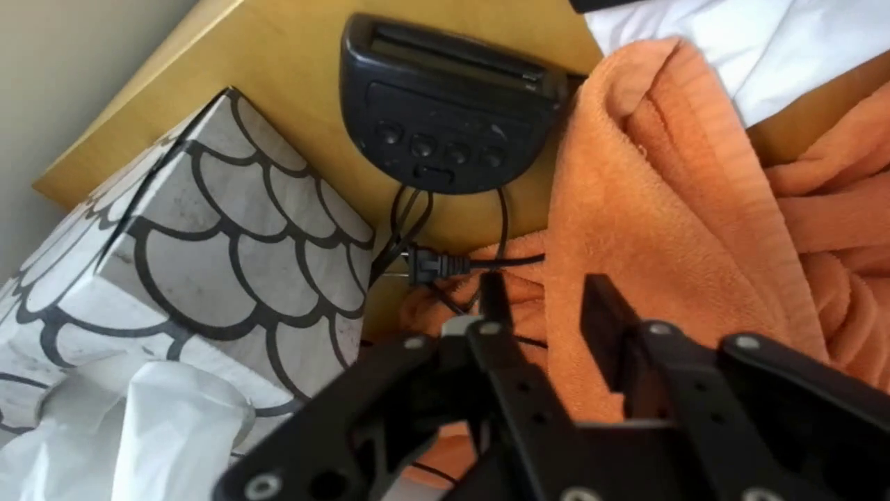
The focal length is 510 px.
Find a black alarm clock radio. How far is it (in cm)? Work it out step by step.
Position in the image: (452, 105)
Edges: (339, 86), (546, 140)
Size in pixels = sqrt((546 - 339)^2 + (140 - 86)^2) = 214 px
Real size: about 9.0 cm
Distance from the camera = focal length * real size / size in pixels = 510 * 9.0 / 214 = 21.4 cm
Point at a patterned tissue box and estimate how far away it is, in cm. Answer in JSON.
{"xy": [256, 244], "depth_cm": 21.4}
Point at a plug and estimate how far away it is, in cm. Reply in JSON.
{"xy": [437, 266], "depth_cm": 29.8}
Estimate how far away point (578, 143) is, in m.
0.226
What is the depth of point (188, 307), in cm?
17.3
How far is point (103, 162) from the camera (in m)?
0.276
